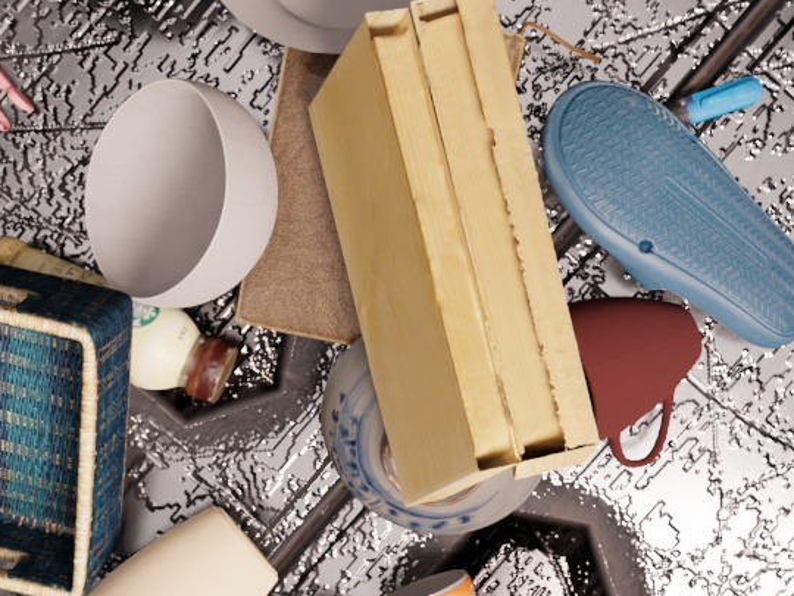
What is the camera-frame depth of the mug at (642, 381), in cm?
83.8
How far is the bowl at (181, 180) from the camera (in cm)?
81.7
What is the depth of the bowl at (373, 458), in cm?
83.4
